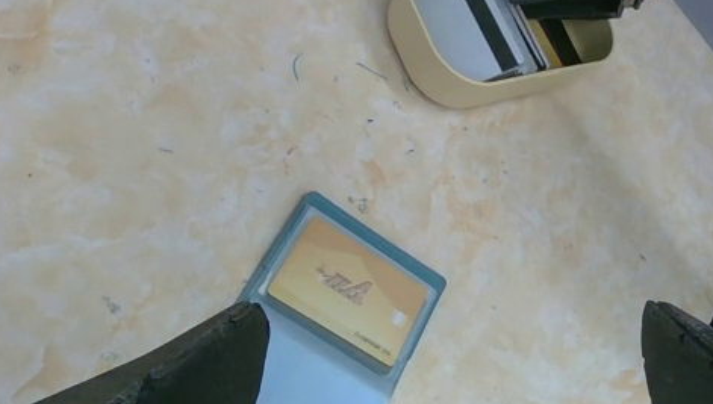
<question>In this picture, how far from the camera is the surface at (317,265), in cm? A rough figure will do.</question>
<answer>Along the camera's viewing axis, the surface at (317,265) is 38 cm out.</answer>
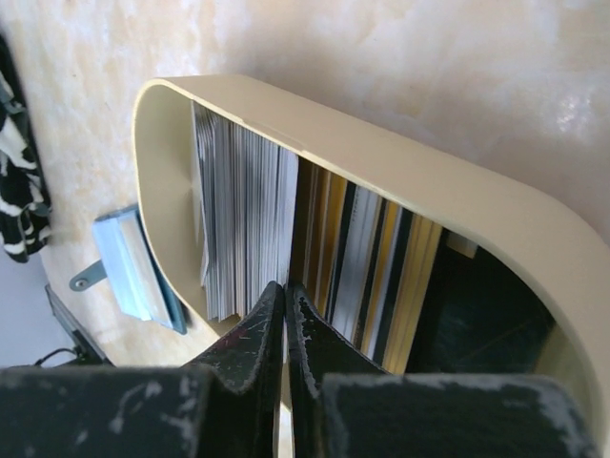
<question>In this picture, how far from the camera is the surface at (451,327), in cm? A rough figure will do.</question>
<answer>Along the camera's viewing axis, the surface at (451,327) is 12 cm out.</answer>
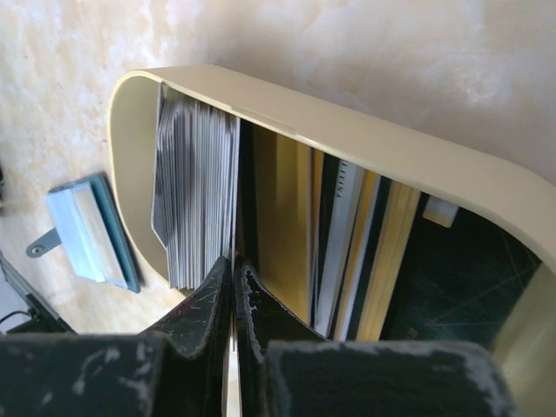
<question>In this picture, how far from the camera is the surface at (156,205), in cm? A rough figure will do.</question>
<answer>Along the camera's viewing axis, the surface at (156,205) is 17 cm out.</answer>
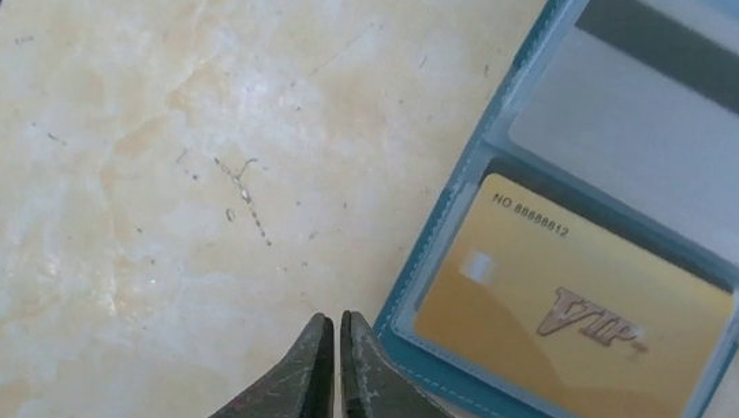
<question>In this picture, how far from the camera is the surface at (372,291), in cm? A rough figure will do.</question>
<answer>Along the camera's viewing axis, the surface at (372,291) is 19 cm out.</answer>
